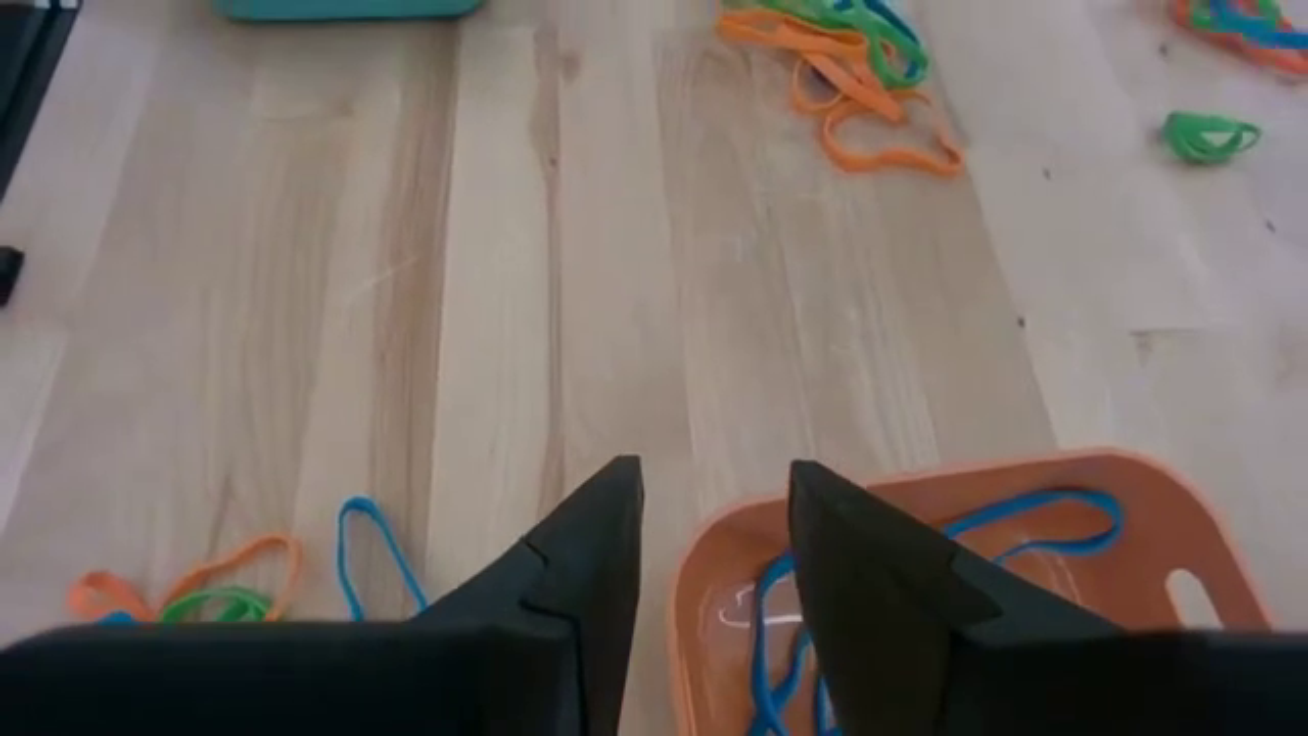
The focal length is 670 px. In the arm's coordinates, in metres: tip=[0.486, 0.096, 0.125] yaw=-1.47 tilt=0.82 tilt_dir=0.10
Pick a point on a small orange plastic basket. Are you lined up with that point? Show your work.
Small orange plastic basket: pixel (1174, 540)
Going straight down, the gripper lands at: (701, 564)
Gap right in the image ≈ 0.138 m
Gap up in the image ≈ 0.008 m
Image right, in the arm's axes = (cos(yaw), sin(yaw)) = (cos(-1.47), sin(-1.47)) = (0.101, -0.995)
Image up, in the arm's axes = (-sin(yaw), cos(yaw)) = (0.995, 0.101)
Move = gap right * image right + gap up * image up = 0.138 * (0.101, -0.995) + 0.008 * (0.995, 0.101) = (0.022, -0.137) m
Goal = tip + move = (0.486, 0.096) + (0.022, -0.137) = (0.508, -0.041) m
Distance to move = sqrt(0.022^2 + (-0.137)^2) = 0.139 m
Lined up (within 0.02 m)? 0.139 >= 0.02, so no
